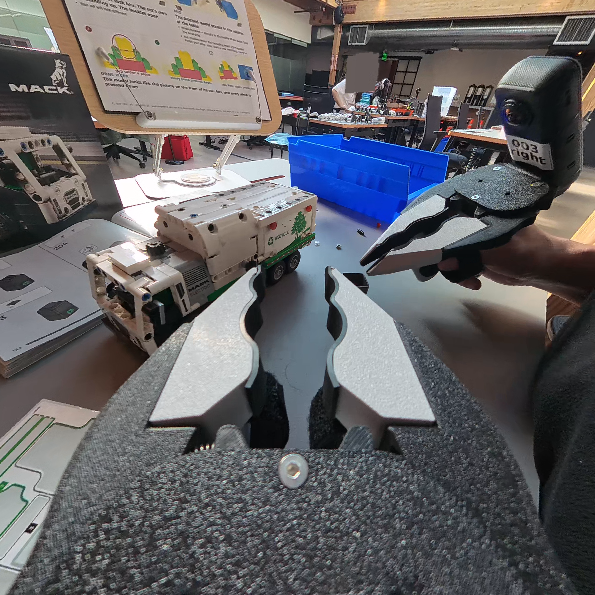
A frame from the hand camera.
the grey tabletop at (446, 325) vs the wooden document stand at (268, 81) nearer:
grey tabletop
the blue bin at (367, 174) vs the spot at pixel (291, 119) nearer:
blue bin at (367, 174)
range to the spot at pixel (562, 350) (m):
0.214
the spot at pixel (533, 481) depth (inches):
6.3
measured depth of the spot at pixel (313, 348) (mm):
230
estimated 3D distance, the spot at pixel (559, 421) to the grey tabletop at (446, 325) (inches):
4.4
